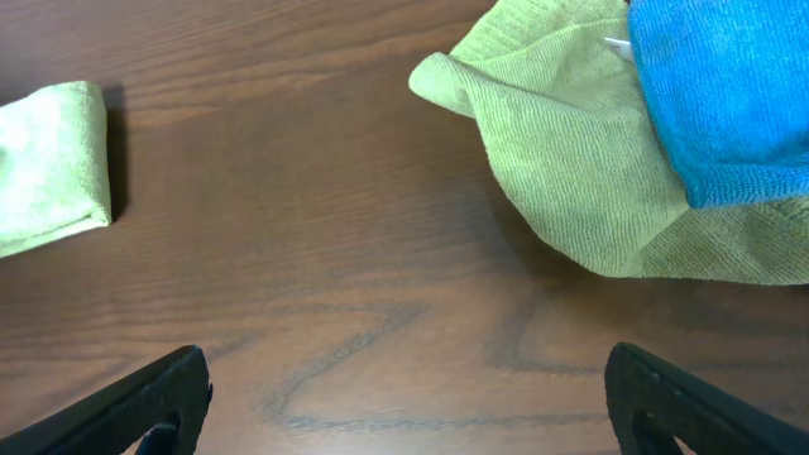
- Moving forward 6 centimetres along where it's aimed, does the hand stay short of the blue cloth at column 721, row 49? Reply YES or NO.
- YES
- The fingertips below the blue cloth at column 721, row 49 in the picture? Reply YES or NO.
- YES
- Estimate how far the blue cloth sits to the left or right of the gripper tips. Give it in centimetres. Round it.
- 15 centimetres right
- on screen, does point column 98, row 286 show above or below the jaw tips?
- Above
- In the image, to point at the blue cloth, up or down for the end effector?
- Up
